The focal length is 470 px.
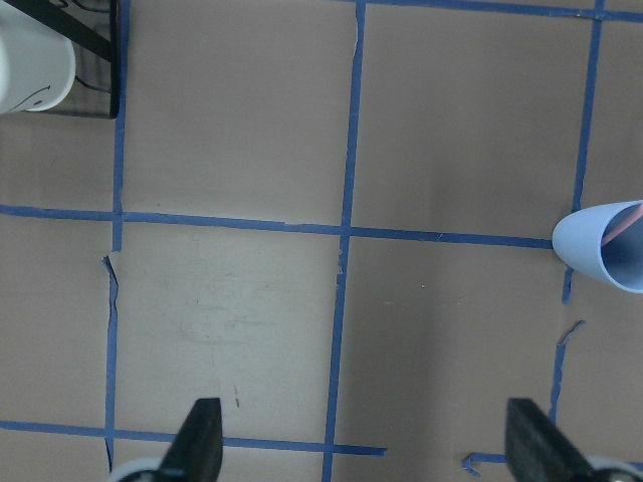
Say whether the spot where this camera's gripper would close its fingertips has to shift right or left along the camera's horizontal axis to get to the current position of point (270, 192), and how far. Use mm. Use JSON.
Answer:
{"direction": "left", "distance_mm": 68}

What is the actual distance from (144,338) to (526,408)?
44.5 centimetres

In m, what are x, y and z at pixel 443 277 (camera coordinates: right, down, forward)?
(0.126, 0.037, 0.492)

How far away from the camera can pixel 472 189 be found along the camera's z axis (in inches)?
19.10

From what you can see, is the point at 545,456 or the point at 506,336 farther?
the point at 506,336

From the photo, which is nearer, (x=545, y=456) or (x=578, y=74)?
(x=545, y=456)

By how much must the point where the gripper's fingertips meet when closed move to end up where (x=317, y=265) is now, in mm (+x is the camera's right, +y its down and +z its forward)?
(-19, -33, 332)

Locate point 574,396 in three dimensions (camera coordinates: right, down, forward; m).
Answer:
(0.270, 0.166, 0.501)

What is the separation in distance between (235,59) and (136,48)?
10.2 cm

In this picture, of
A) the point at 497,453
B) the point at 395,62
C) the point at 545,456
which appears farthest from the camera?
the point at 497,453

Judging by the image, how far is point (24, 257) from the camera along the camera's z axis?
49.1cm

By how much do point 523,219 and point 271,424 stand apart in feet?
1.136

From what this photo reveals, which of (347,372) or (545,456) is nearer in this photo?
(545,456)

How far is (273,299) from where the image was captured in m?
0.495

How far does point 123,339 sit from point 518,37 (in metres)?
0.519

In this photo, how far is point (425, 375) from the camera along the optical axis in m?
0.500

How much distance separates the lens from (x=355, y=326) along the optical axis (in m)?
0.497

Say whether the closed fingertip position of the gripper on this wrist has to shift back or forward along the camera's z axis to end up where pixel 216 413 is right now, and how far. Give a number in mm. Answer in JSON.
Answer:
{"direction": "back", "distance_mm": 22}

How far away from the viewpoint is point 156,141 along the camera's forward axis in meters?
0.482

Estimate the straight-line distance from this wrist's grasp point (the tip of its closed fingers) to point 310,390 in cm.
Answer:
35.7

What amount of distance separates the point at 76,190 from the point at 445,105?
39.2 cm

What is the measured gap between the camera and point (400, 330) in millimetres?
497

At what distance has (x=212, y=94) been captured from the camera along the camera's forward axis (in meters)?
0.479

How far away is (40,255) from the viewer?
1.611ft

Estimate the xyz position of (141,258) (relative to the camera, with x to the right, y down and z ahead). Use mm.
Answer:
(-193, 17, 492)

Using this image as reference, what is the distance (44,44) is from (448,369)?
478 mm

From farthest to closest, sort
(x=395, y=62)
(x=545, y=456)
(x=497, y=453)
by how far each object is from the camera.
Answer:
1. (x=497, y=453)
2. (x=395, y=62)
3. (x=545, y=456)
